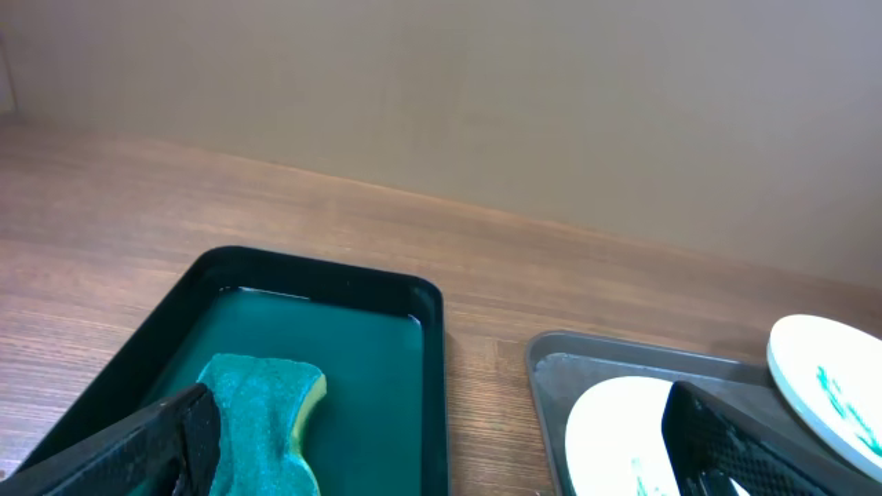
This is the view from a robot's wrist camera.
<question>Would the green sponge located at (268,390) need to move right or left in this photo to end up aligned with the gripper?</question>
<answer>right</answer>
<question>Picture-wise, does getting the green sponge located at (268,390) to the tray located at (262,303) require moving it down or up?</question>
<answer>up</answer>
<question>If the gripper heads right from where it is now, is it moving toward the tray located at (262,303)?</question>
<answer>no</answer>
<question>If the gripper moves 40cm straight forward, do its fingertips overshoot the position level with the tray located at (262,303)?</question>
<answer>yes</answer>
